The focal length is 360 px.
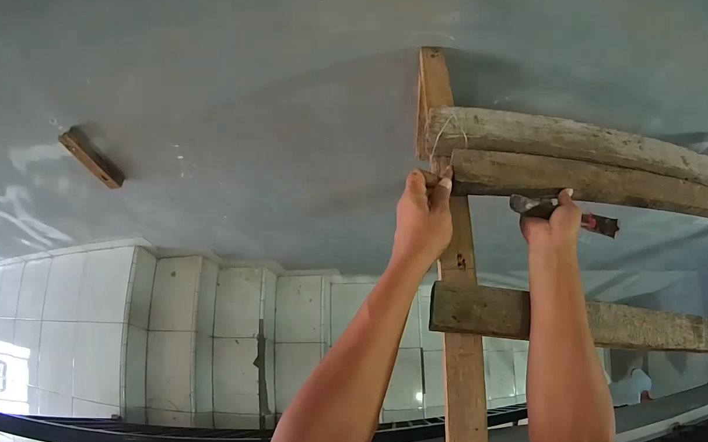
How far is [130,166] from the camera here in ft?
3.297

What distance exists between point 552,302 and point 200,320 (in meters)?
1.707

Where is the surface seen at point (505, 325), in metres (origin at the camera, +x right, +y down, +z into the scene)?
(0.174, 0.119, 0.377)

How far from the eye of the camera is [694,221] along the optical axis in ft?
4.047

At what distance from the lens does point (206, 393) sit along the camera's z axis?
5.127ft

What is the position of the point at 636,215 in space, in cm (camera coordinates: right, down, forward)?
(127.3, -8.9, 128.2)

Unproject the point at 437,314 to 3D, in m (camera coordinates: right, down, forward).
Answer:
(0.096, 0.108, 0.399)

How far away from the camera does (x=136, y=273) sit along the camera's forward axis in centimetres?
155.5

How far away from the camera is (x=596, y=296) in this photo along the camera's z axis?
7.853 ft

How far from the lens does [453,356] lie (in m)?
0.405

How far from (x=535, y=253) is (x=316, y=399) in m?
0.300

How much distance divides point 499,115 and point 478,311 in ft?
1.012

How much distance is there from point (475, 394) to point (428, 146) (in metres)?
0.348

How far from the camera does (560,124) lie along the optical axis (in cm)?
50.0

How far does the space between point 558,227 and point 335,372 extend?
312 millimetres

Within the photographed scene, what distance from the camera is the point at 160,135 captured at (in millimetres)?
926

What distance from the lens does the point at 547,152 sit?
48.7 cm
